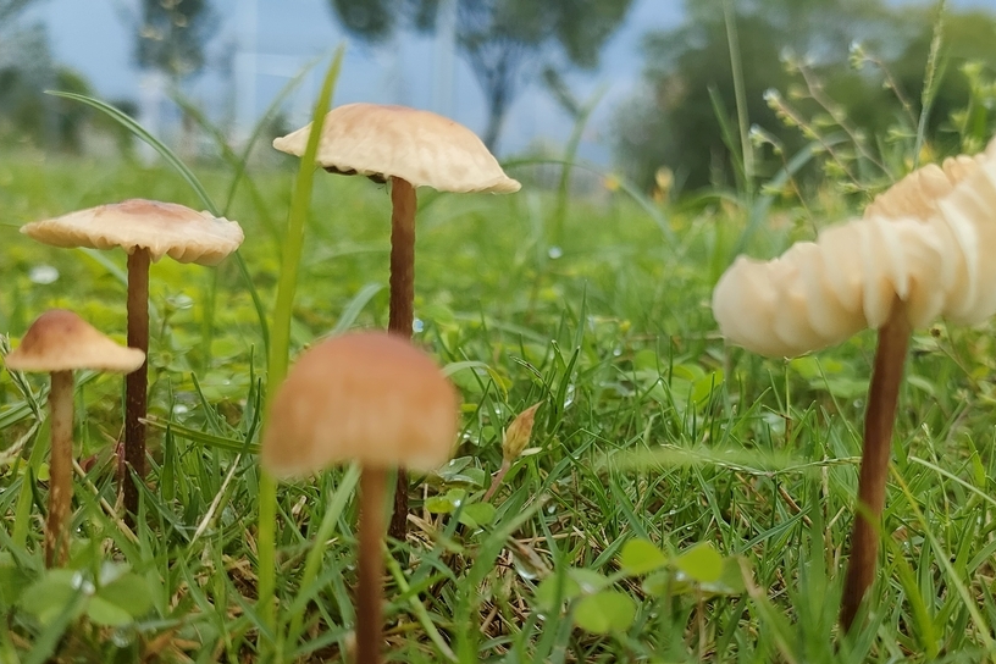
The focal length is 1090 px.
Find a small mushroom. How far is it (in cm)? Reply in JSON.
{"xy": [377, 436], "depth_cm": 11.4}
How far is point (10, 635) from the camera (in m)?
0.149
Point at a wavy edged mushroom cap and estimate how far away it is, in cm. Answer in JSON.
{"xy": [922, 253], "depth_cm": 13.5}
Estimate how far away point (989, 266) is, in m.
0.137
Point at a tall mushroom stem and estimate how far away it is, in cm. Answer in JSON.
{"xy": [366, 658], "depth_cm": 12.8}
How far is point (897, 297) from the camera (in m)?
0.144
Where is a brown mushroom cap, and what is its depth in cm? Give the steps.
Pixel: (403, 149)
Opposite edges: (274, 142), (518, 184)
Apparent size = sqrt((518 - 274)**2 + (184 - 142)**2) = 248 px
Physical size ~ 3.7 cm
Distance from the camera = focal length * physical size / apparent size = 1090 * 3.7 / 248 = 16.3 cm
